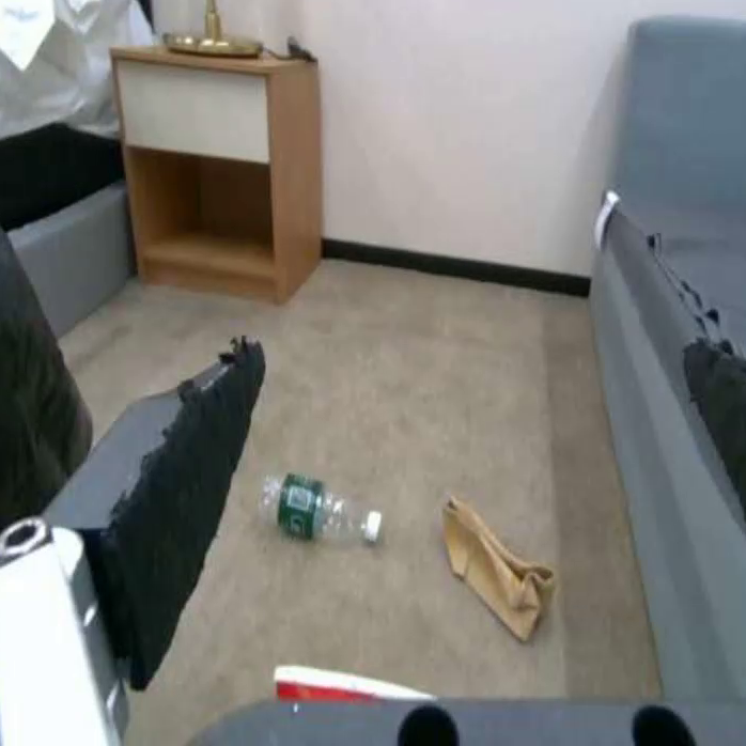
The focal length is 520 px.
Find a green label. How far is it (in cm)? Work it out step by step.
Pixel: (300, 493)
Edge pixels: (279, 503), (318, 510)
Size in the image = sqrt((318 - 279)^2 + (510 - 503)^2) = 40 px
Real size ≈ 5.5 cm
Distance = focal length * real size / size in the image = 520 * 5.5 / 40 = 71.5 cm
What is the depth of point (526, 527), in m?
0.827
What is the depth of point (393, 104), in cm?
147.0
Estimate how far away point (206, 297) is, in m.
1.355
